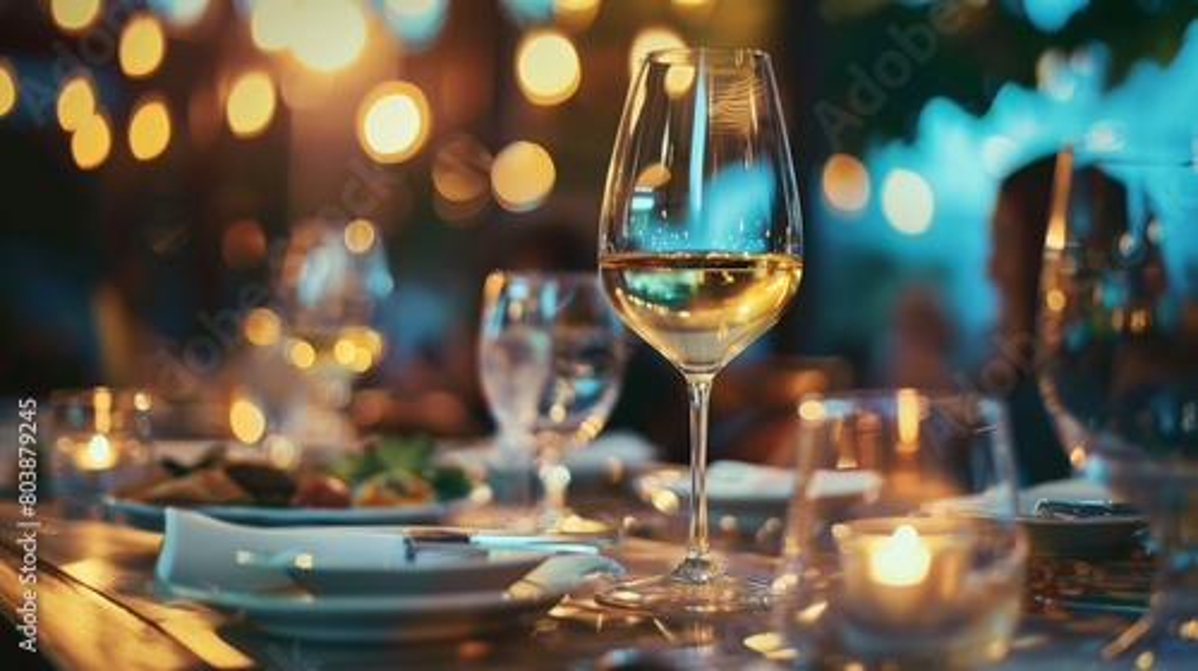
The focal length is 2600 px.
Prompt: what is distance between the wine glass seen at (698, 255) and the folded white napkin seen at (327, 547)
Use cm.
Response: 22 cm.

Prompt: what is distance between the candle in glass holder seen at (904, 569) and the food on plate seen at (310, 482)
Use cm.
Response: 64 cm.

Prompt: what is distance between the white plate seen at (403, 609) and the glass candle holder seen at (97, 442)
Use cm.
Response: 65 cm.

